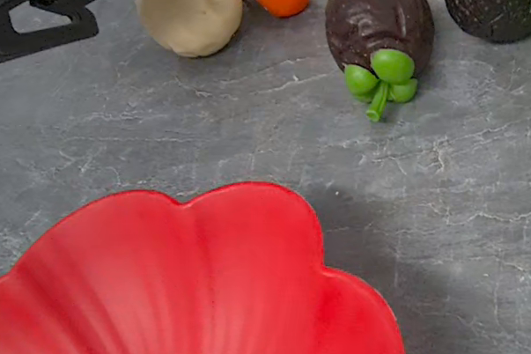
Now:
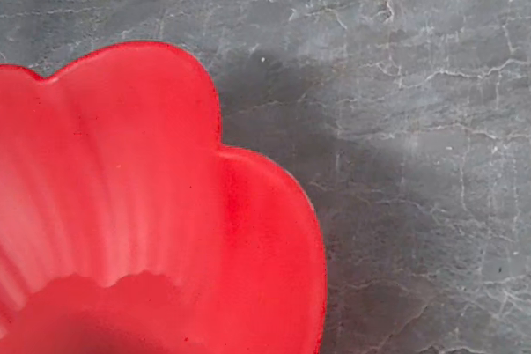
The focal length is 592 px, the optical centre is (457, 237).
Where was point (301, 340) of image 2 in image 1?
out of view
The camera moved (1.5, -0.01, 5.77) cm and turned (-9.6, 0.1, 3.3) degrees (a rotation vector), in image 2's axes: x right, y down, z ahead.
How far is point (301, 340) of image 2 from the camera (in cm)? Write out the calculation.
In image 1: out of view, so can't triangulate
Depth by eye ≈ 13.7 cm
